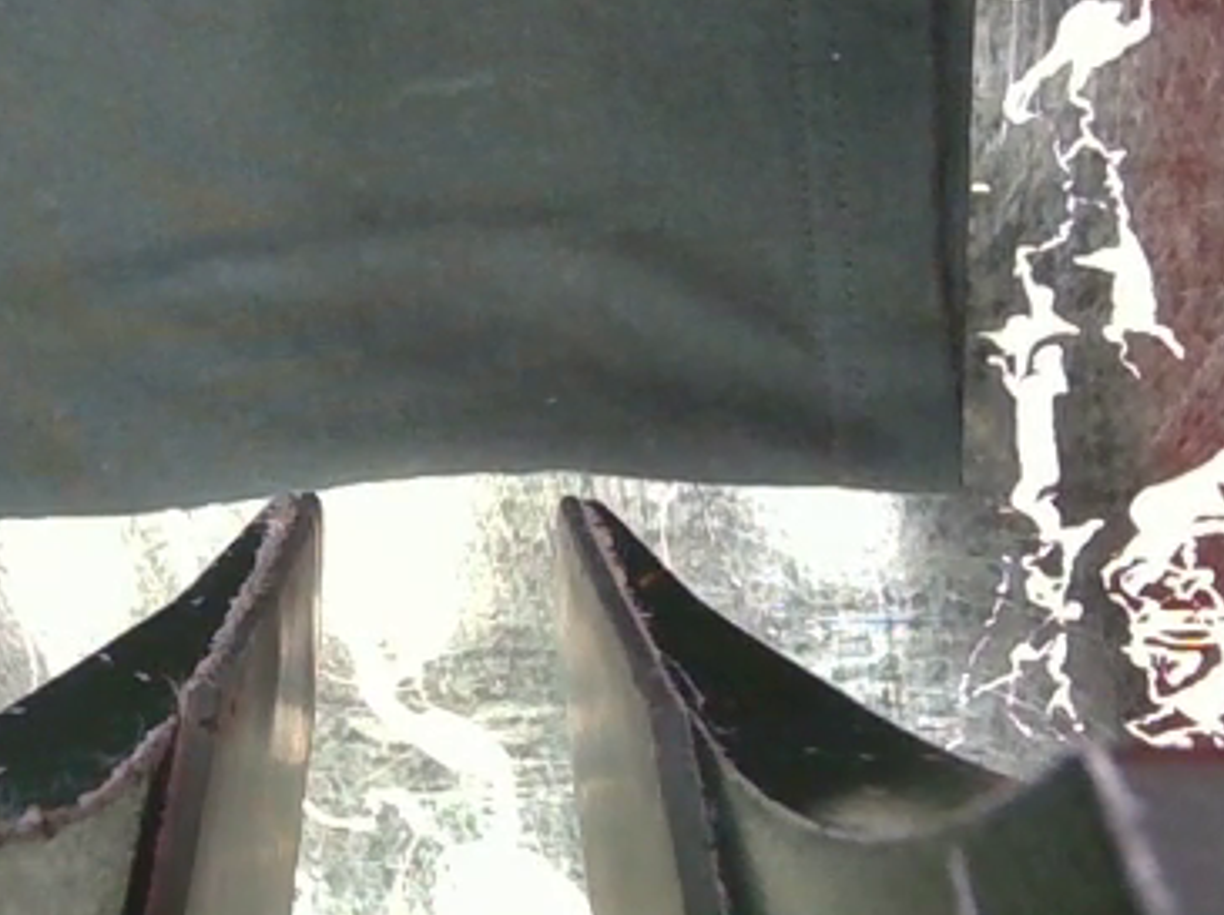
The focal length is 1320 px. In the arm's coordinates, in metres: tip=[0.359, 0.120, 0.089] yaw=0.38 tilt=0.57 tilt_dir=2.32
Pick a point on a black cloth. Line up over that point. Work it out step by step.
Black cloth: at (15, 25)
Spot straight below the gripper: (543, 321)
Offset right in the image ≈ -0.091 m
Offset up in the image ≈ 0.047 m
Image right, in the arm's axes = (cos(yaw), sin(yaw)) = (cos(0.38), sin(0.38)) = (0.929, 0.371)
Image up, in the arm's axes = (-sin(yaw), cos(yaw)) = (-0.371, 0.929)
Move = offset right × image right + offset up × image up = -0.091 × (0.929, 0.371) + 0.047 × (-0.371, 0.929) = (-0.102, 0.010) m
Target = tip + move = (0.359, 0.120) + (-0.102, 0.010) = (0.257, 0.130) m
Distance to move = √((-0.102)² + 0.010²) = 0.102 m
Lined up before moving (within 0.02 m)? 0.102 ≥ 0.02, so no
